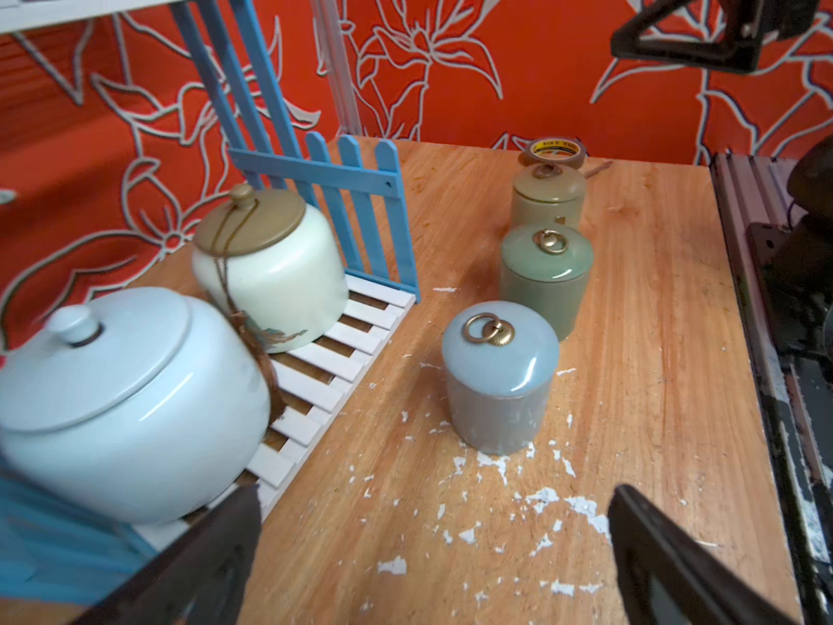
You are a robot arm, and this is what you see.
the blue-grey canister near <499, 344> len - 0.11 meters.
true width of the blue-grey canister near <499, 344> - 0.07 meters.
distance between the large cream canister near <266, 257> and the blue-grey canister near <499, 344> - 0.20 meters.
